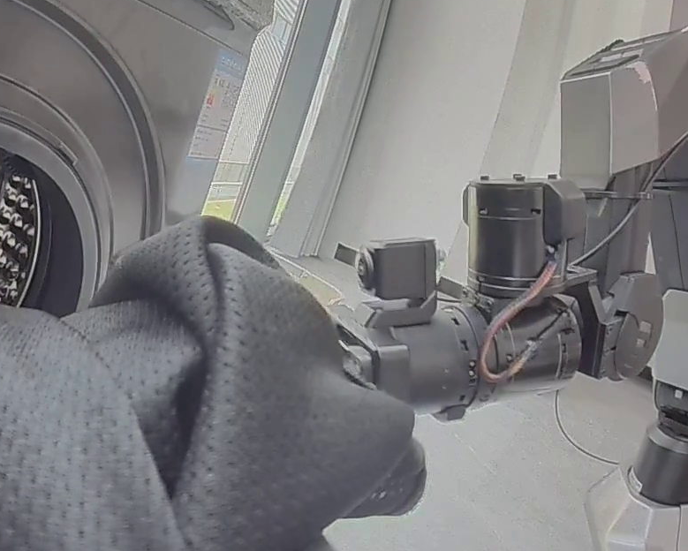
(1) How much is the distance from point (381, 138) to point (359, 61)?
Options: 44 centimeters | 22 centimeters
Solution: 44 centimeters
(2) Can you tell how far point (24, 86) is from the camera?
Options: 19 centimeters | 3 centimeters | 5 centimeters | 10 centimeters
Solution: 19 centimeters
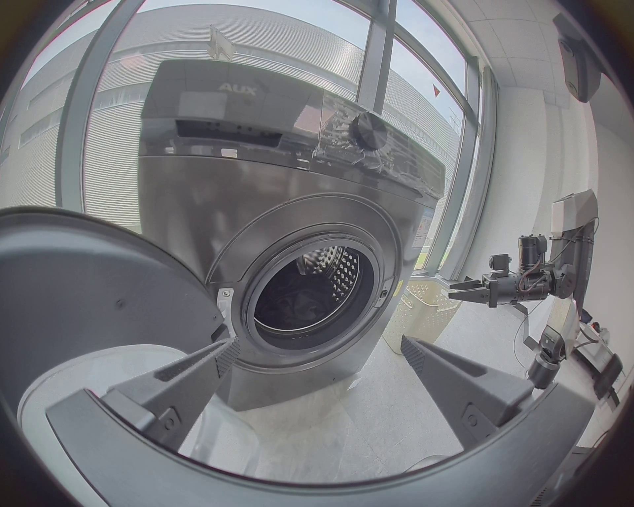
(3) How much is the distance from point (457, 170) to point (196, 337)?
Options: 952 centimeters | 363 centimeters | 224 centimeters | 588 centimeters
Solution: 224 centimeters
(4) Can you tell how far point (197, 118) is from the camera?
Options: 24 centimeters | 13 centimeters
Solution: 13 centimeters
